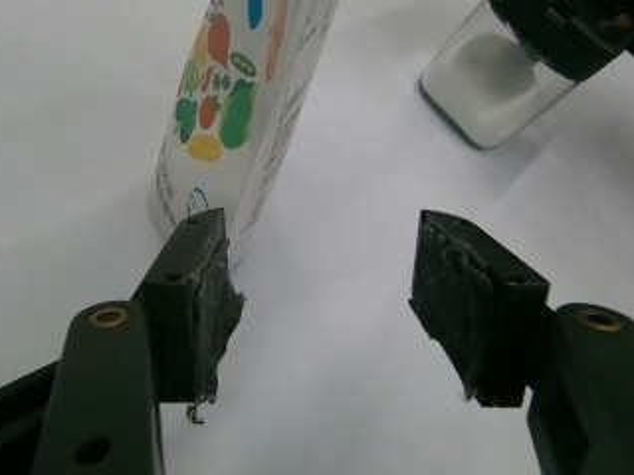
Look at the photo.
what depth is the surface at x=456, y=74 at
Use millimetres. Return JSON. -> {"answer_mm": 274}
Of the white printed pouch at x=242, y=119 and the surface at x=411, y=44, which lies nearer to the camera? Return JSON. -> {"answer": "white printed pouch at x=242, y=119"}
Can you measure the surface at x=589, y=90 to the white printed pouch at x=242, y=119 in millimetres? Return JSON. -> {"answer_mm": 421}
